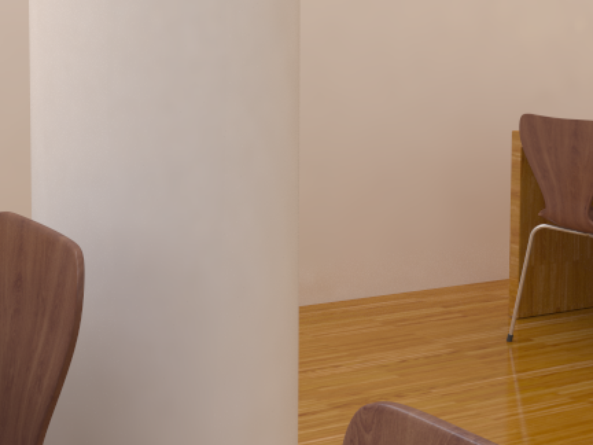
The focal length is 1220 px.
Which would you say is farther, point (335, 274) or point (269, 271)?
point (335, 274)

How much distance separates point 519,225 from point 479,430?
3.74 ft

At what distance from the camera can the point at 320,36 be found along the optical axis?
402 centimetres

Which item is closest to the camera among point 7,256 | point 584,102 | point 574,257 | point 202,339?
point 7,256

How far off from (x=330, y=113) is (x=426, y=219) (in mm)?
558

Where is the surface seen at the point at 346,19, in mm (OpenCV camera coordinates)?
(168, -681, 4061)

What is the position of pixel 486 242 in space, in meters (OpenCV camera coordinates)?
(0.70, 0.07, 4.48)

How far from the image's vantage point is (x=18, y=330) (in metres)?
1.61

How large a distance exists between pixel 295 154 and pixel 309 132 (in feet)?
6.91

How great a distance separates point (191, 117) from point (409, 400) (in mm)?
1522

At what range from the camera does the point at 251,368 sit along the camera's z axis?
1.90 m

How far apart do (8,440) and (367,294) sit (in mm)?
2731

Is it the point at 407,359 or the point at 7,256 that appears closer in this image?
the point at 7,256

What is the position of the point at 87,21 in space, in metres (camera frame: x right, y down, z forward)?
(-0.30, -0.29, 1.78)

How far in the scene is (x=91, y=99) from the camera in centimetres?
180

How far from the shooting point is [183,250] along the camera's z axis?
1.82 meters

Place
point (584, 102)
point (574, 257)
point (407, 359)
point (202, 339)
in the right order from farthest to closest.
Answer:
1. point (584, 102)
2. point (574, 257)
3. point (407, 359)
4. point (202, 339)

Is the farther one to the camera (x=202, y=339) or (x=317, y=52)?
(x=317, y=52)

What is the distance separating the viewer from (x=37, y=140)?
1894 mm

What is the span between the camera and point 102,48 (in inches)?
70.0

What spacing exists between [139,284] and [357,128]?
94.3 inches

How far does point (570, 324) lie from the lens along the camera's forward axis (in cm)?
386

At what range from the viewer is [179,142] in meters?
1.79
